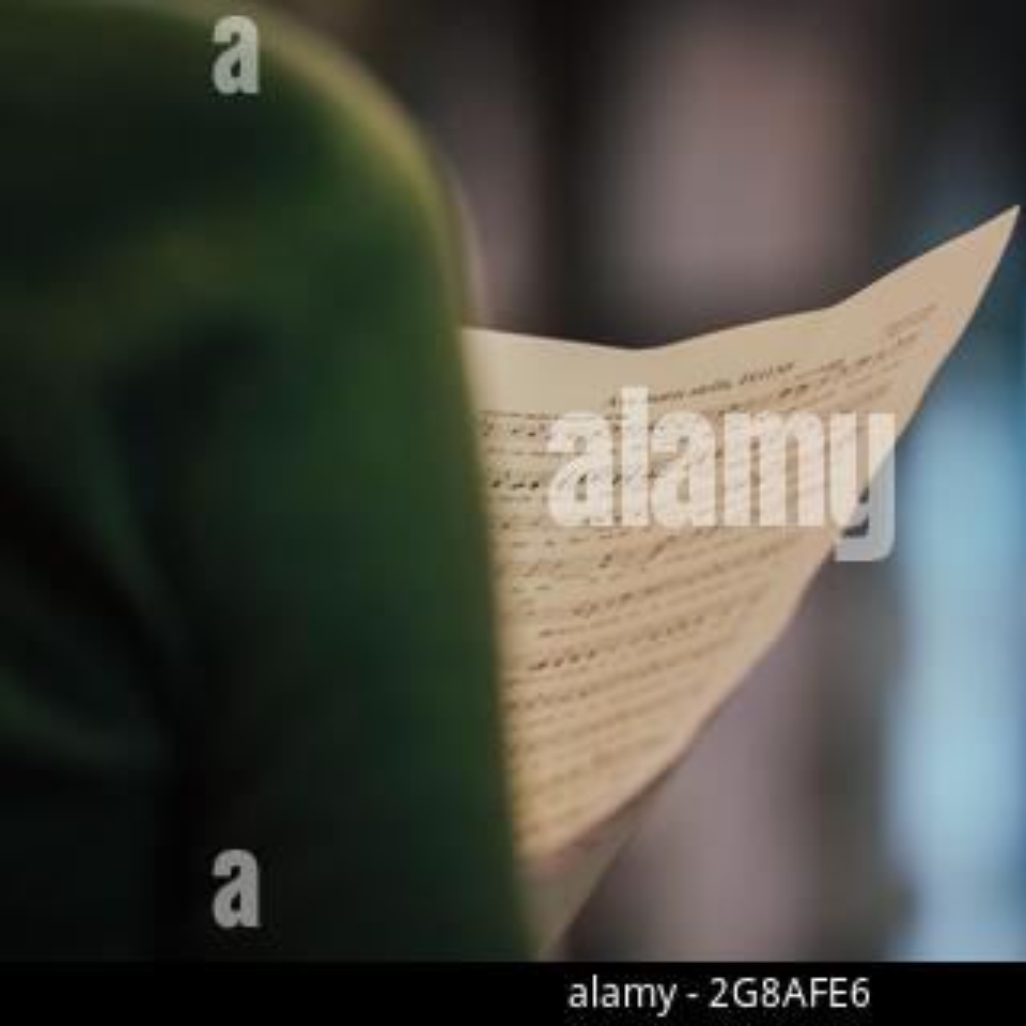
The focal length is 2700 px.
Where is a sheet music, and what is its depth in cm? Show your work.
Location: (684, 585)
Endpoints: (517, 835), (1011, 213)
Size in pixels = √((1011 - 517)² + (835 - 213)²) = 794 px
Physical size ≈ 25.0 cm
Depth = focal length · physical size / size in pixels = 2700 · 25.0 / 794 = 85.0 cm
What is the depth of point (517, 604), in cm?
85.5
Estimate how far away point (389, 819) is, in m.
0.624
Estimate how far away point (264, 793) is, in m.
0.619
